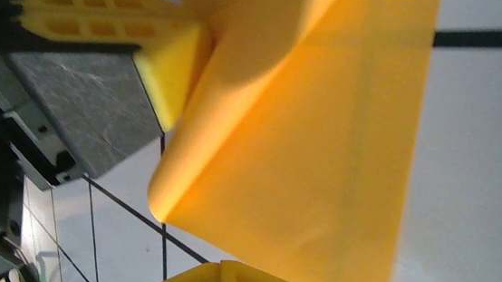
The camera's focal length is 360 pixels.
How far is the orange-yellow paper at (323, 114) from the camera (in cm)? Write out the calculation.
True size ≈ 7.1 cm
Opposite edges: (194, 94), (415, 129)
Size in the image = √((415 - 194)² + (129 - 94)²) = 224 px
Distance from the camera = focal length · true size / size in the image = 360 · 7.1 / 224 = 11.4 cm
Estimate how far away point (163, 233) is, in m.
0.19
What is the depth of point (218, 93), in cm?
12.1
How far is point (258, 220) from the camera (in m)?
0.14
